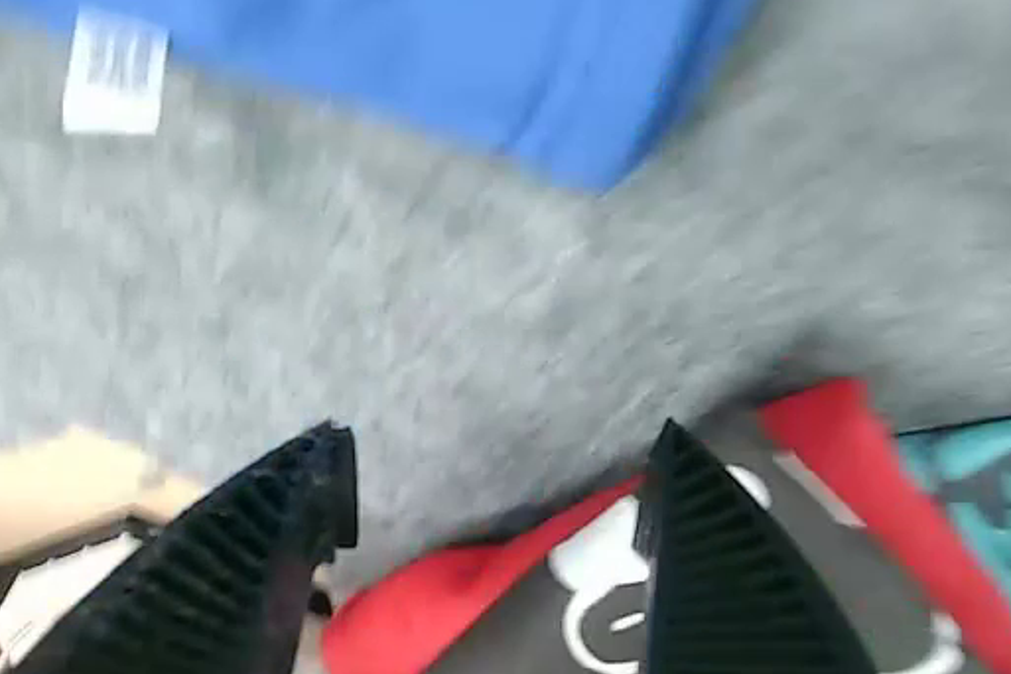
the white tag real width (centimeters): 1.9
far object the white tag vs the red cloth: red cloth
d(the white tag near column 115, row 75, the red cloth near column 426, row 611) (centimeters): 13.7
